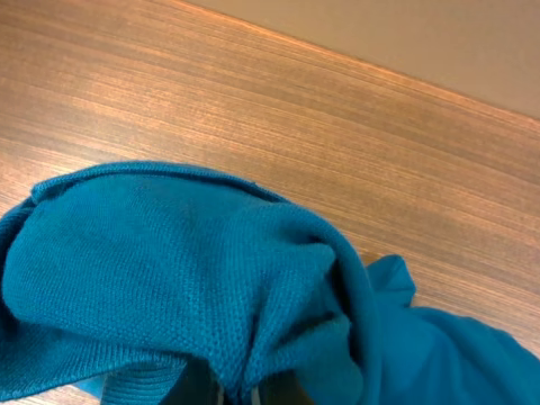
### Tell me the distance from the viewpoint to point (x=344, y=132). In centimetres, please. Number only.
44.3

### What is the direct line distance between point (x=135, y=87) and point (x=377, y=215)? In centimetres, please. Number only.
31.6

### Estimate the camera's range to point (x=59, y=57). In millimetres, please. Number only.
422

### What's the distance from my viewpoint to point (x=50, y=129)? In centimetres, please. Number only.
38.6

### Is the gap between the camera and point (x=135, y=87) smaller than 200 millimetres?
nope

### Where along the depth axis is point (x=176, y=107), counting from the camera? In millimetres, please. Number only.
421

